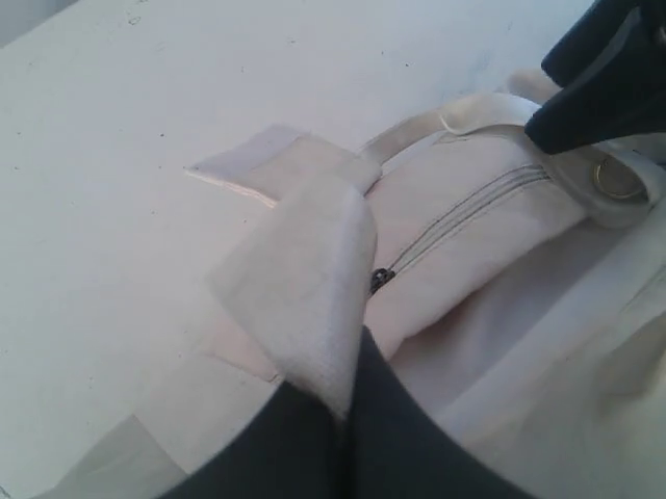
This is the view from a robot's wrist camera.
1. Where along the depth axis is pixel (x=242, y=74), counting from the camera?
40.9 cm.
2. Depth reading at pixel (x=136, y=279)?
32.5 cm.
3. what is distance of pixel (x=102, y=305) to the camera
32.1 cm.
4. What's the camera depth reading for pixel (x=252, y=434)?
7.4 cm.
5. I'm wondering how far pixel (x=48, y=99) is from pixel (x=102, y=305).
17.1 cm.
6. Distance between pixel (x=252, y=434) and pixel (x=242, y=74) please
37.2 cm.
